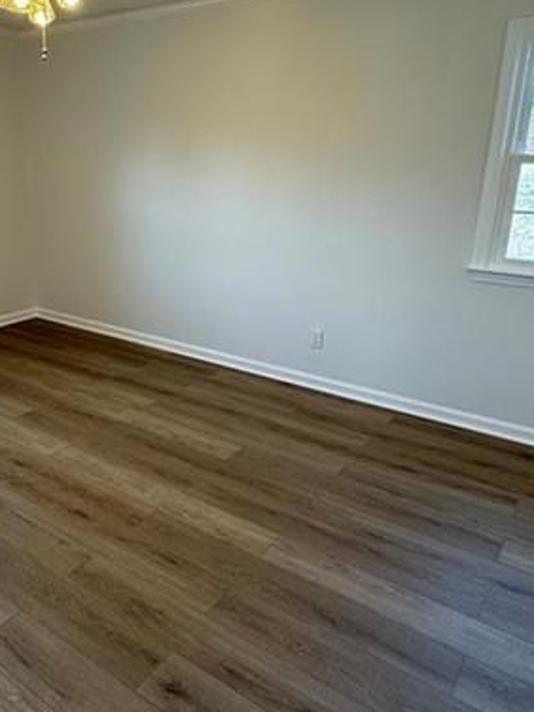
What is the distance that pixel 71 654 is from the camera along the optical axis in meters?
1.77

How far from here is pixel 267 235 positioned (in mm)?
3839

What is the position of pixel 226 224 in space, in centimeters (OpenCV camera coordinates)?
(-32, -95, 395)

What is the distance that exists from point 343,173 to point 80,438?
7.26ft

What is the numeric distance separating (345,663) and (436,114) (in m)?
2.70

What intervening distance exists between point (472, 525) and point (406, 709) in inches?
41.7

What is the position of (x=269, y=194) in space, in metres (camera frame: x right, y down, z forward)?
(-0.02, -1.09, 3.75)

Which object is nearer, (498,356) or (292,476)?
(292,476)

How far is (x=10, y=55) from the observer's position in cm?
428

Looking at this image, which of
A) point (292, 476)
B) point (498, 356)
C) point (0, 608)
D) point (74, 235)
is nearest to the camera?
point (0, 608)

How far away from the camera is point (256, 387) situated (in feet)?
12.8

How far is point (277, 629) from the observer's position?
200 cm

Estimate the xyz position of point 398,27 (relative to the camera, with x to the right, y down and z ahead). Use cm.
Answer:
(68, -181, 317)

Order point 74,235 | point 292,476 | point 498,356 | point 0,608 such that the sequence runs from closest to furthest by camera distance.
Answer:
point 0,608 → point 292,476 → point 498,356 → point 74,235

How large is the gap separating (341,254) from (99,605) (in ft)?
8.19

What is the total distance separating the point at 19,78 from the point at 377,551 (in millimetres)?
4504

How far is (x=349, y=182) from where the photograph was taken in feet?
11.5

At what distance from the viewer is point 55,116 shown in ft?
14.3

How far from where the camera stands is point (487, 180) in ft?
10.5

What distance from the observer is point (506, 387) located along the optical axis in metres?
3.45

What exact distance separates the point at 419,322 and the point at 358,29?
172 centimetres

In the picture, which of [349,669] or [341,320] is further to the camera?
[341,320]

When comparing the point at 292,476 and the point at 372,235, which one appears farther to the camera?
the point at 372,235
